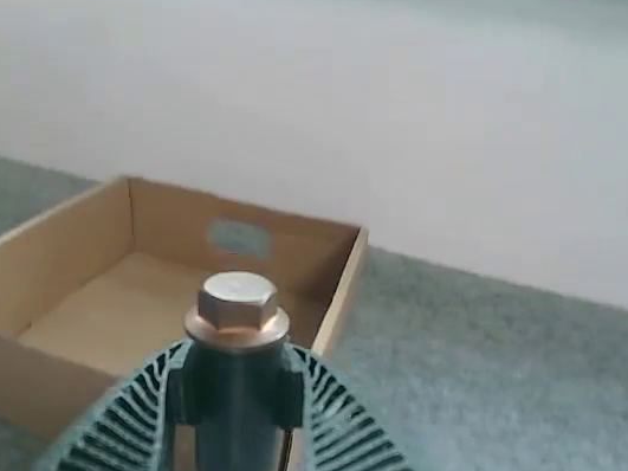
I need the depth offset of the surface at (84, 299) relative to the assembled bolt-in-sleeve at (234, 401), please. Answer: Seen from the camera, the surface at (84, 299) lies further off than the assembled bolt-in-sleeve at (234, 401) by about 23.8 centimetres.
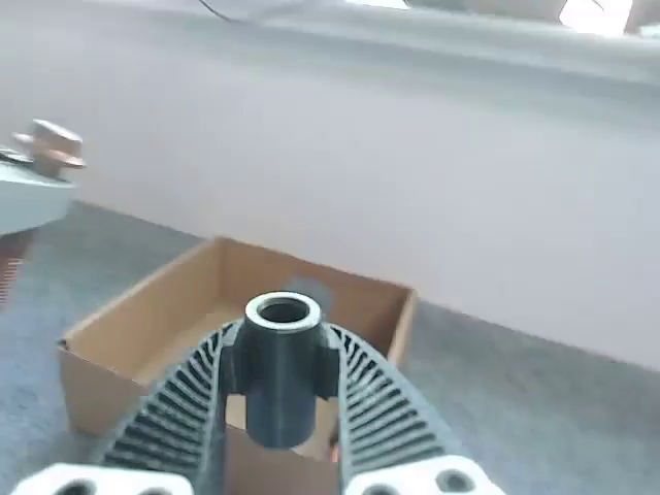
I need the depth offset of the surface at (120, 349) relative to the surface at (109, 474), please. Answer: Seen from the camera, the surface at (120, 349) lies further off than the surface at (109, 474) by about 23.9 centimetres.
